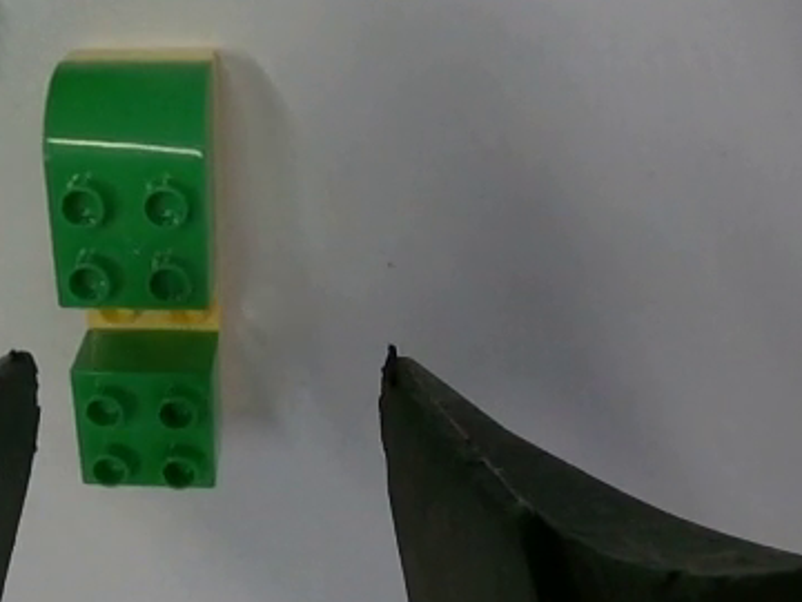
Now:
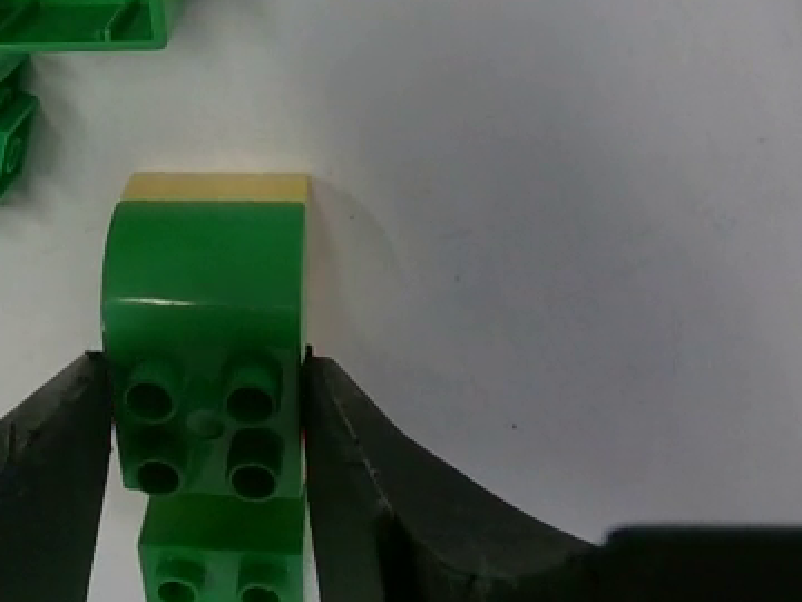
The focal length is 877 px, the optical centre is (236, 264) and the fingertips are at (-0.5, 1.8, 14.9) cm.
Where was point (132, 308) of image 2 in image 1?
[67, 147]
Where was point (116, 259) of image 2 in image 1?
[54, 109]
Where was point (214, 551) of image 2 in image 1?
[137, 374]
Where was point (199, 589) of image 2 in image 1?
[122, 408]
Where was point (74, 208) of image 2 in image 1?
[4, 90]
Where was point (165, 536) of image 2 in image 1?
[95, 364]
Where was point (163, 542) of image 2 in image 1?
[93, 369]
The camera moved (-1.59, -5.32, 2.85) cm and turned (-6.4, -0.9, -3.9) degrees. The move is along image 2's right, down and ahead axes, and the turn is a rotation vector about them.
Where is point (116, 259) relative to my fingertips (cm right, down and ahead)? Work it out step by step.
Same point in image 1: (54, 109)
Lens distortion: small
With the camera's turn undone = (54, 109) rotated by (6.4, 0.9, 3.9) degrees = (78, -6)
Shift in y = -6 - 259 = -265 px
Pixels from centre = -6 - 264 = -270 px
Depth = (focal length × move down - pixels from centre × move ahead) / shift = (877 × (-5.32) - (-270) × 2.85) / (-265) = (-4665.64 - (-769.5)) / (-265) = -3896.14 / (-265) = 14.7 cm
Right of the camera = (x - centre x) × depth / focal length = (116 - 236) × 14.7 / 877 = -2.0 cm
Down from the camera = (y - centre y) × depth / focal length = (259 - 264) × 14.7 / 877 = -0.1 cm
Offset = (right, down, depth) - fingertips = (-2.0, -0.1, 14.7) - (-0.5, 1.8, 14.9) = (-1.5, -1.9, -0.2) cm
Between the fingers? maybe
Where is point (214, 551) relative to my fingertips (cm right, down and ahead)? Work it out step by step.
Same point in image 1: (137, 374)
Lens distortion: small
With the camera's turn undone = (137, 374) rotated by (6.4, 0.9, 3.9) degrees = (148, 269)
Shift in y = 269 - 551 = -282 px
Pixels from centre = 269 - 264 = 5 px
Depth = (focal length × move down - pixels from centre × move ahead) / shift = (877 × (-5.32) - 5 × 2.85) / (-282) = (-4665.64 - 14.25) / (-282) = -4679.89 / (-282) = 16.6 cm
Right of the camera = (x - centre x) × depth / focal length = (214 - 236) × 16.6 / 877 = -0.4 cm
Down from the camera = (y - centre y) × depth / focal length = (551 - 264) × 16.6 / 877 = 5.4 cm
Offset = (right, down, depth) - fingertips = (-0.4, 5.4, 16.6) - (-0.5, 1.8, 14.9) = (0.1, 3.6, 1.7) cm
Between the fingers? no
